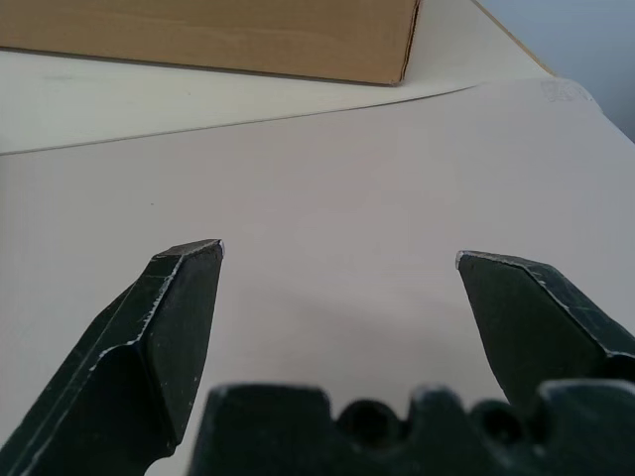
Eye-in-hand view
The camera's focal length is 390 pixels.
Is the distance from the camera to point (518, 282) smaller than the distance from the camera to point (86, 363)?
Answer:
no
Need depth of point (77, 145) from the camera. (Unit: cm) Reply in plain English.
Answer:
Point (77, 145) sits about 23.0 centimeters away.
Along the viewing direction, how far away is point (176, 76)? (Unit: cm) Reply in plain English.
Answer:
Estimated at 27.8 centimeters.
